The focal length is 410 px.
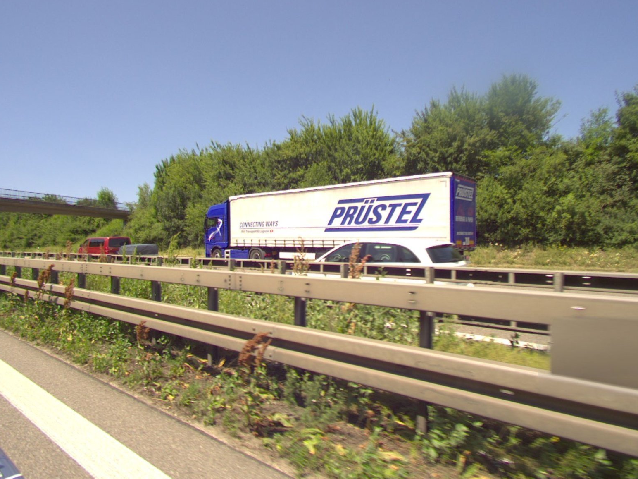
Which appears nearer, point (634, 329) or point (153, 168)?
point (634, 329)

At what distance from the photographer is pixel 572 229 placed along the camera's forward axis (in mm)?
22677

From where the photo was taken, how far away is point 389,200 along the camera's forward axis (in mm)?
17843

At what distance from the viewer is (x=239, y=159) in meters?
43.0

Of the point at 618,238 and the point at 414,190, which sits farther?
the point at 618,238

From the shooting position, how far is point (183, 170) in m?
48.9

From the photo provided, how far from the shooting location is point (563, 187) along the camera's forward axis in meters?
23.4

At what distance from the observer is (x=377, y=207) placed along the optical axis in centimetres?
1817

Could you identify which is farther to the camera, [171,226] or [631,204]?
[171,226]

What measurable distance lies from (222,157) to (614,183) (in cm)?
3442

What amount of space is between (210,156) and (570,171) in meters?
32.6

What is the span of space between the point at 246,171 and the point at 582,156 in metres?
28.9

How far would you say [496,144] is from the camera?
29.2 m

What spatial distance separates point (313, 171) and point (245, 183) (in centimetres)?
965

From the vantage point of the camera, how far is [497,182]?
1497cm

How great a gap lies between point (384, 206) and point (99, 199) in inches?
2544

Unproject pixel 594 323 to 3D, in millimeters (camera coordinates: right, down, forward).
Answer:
(1471, 436, 2255)

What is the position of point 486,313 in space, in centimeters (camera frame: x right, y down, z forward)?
(103, 44, 257)

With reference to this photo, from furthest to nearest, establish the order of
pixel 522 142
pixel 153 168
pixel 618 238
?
pixel 153 168, pixel 522 142, pixel 618 238

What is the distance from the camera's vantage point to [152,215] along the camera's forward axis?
48.6 metres

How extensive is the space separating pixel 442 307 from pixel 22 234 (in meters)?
93.3

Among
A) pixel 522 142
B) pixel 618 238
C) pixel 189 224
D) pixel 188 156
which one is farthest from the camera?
pixel 188 156

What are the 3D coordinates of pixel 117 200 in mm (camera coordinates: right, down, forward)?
(-35443, -6652, 71104)
